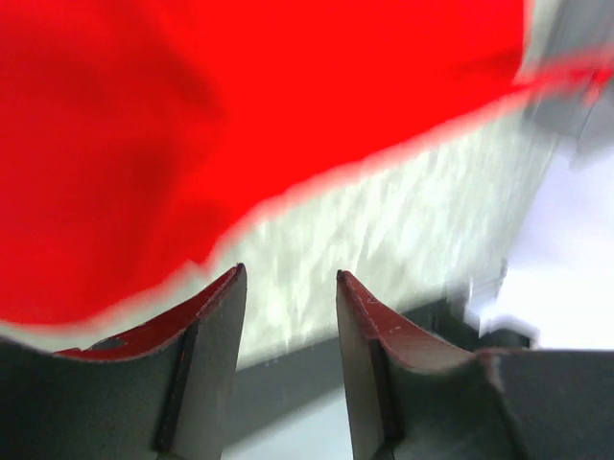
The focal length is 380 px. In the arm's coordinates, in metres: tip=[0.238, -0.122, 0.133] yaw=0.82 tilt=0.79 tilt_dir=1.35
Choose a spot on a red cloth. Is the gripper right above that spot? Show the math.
Red cloth: pixel (156, 117)
Where the gripper would land: (168, 188)
Error right in the image ≈ 0.001 m
Error up in the image ≈ 0.042 m
Image right, in the arm's axes = (cos(yaw), sin(yaw)) = (cos(0.82), sin(0.82)) = (0.682, 0.731)
Image up, in the arm's axes = (-sin(yaw), cos(yaw)) = (-0.731, 0.682)
Move = error right · image right + error up · image up = 0.001 · (0.682, 0.731) + 0.042 · (-0.731, 0.682) = (-0.030, 0.029) m
Target = tip + move = (0.238, -0.122) + (-0.030, 0.029) = (0.208, -0.093) m
Length of the move = √((-0.030)² + 0.029²) = 0.042 m
Lined up (within 0.02 m)? 0.042 ≥ 0.02, so no
